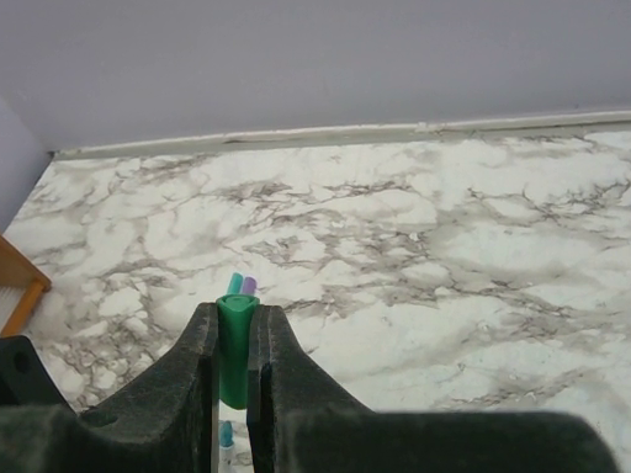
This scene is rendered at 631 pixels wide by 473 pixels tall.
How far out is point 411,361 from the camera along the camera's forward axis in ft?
1.58

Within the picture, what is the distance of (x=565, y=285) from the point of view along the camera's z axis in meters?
0.49

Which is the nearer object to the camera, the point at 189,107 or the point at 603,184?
the point at 603,184

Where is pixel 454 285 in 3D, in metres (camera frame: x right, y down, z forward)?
(0.130, 0.047, 0.521)

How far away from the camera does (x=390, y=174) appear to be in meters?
0.63

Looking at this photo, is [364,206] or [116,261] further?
[116,261]

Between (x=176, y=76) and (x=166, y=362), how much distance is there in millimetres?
670

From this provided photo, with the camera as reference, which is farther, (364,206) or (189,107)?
(189,107)

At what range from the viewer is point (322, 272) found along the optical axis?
0.57 m

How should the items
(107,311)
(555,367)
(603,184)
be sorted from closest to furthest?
(555,367) → (603,184) → (107,311)

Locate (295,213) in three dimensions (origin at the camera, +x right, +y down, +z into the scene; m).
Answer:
(-0.025, -0.027, 0.629)

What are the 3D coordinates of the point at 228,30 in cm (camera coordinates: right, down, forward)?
(-10.4, -24.4, 62.9)

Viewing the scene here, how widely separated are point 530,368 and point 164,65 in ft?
1.82

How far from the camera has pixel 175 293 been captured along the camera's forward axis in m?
0.59

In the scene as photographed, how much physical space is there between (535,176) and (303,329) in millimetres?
290

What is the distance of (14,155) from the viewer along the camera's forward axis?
0.82 m

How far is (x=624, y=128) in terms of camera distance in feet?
1.94

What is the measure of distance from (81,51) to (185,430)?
0.75m

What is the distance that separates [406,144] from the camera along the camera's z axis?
0.66 metres

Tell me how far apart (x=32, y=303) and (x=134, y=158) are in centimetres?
27.1

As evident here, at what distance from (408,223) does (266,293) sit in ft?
0.55

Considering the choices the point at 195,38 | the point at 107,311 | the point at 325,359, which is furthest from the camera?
the point at 195,38

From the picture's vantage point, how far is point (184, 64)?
68.5 centimetres
